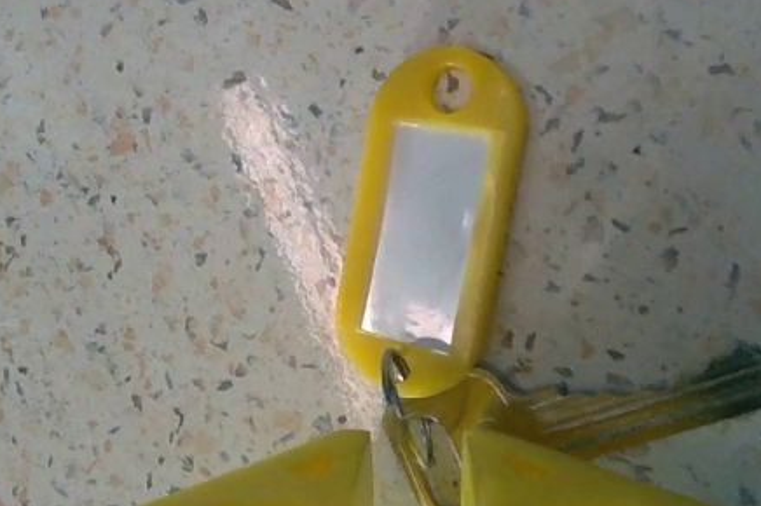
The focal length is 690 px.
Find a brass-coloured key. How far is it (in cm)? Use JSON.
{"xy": [746, 381], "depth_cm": 8.4}
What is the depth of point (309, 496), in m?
0.071
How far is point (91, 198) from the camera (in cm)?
11.8
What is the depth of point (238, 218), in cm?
10.8
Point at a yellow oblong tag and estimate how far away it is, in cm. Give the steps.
Pixel: (440, 168)
Opposite edges: (354, 207), (505, 235)
Size in pixels = sqrt((505 - 354)^2 + (235 - 207)^2) = 154 px
Actual size ≈ 2.2 cm
Depth = focal length * actual size / size in pixels = 690 * 2.2 / 154 = 9.9 cm
